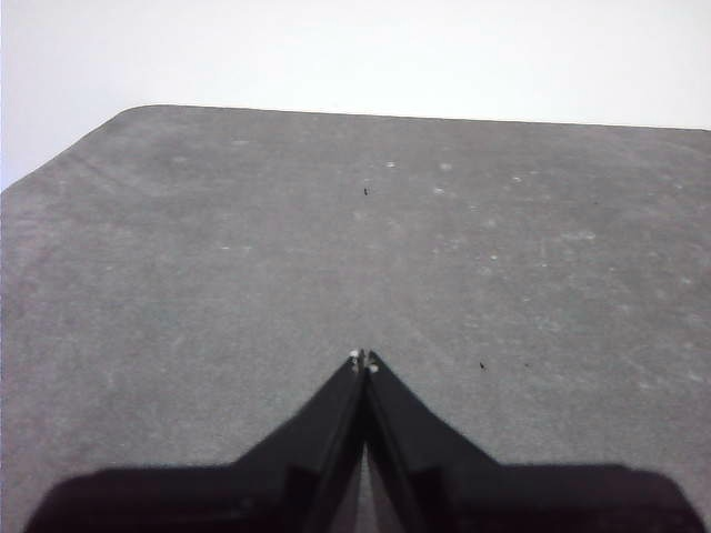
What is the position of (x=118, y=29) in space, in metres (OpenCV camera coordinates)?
(-0.326, -0.316, 0.672)

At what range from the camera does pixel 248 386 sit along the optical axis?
285mm

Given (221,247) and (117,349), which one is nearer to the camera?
(117,349)

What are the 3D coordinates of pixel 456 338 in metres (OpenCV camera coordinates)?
(0.060, 0.046, 0.330)

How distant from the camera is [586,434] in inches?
10.53

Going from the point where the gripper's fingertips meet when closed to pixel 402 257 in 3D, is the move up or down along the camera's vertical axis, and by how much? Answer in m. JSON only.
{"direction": "up", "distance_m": 0.038}

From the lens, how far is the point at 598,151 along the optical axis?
653 millimetres

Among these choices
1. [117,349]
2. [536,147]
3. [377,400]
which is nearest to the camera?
[377,400]

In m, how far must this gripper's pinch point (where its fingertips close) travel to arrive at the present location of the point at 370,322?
0.216

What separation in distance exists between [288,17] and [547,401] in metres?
0.593

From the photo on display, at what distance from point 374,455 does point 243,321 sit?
240mm

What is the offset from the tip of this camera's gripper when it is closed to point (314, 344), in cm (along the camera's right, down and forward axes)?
(-3.2, 1.9, 19.3)

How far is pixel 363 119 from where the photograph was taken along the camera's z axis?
72.2 centimetres

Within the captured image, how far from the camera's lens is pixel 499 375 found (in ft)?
0.989

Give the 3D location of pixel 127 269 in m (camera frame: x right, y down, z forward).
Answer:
(-0.176, 0.002, 0.377)

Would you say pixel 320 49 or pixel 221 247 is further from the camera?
pixel 320 49

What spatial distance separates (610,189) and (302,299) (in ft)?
1.258

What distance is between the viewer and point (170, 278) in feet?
1.213

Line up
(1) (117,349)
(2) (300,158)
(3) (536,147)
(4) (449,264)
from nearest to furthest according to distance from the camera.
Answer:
1. (1) (117,349)
2. (4) (449,264)
3. (2) (300,158)
4. (3) (536,147)

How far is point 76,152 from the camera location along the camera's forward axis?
567 millimetres

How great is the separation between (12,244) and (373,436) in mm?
408

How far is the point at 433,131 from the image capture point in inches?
27.29

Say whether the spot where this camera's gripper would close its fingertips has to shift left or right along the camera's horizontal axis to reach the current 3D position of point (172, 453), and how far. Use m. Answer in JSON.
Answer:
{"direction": "left", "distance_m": 0.094}

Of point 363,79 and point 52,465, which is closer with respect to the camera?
point 52,465

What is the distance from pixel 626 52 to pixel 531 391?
0.601m

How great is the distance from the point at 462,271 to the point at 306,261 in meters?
0.124

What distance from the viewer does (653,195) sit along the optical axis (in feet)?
1.771
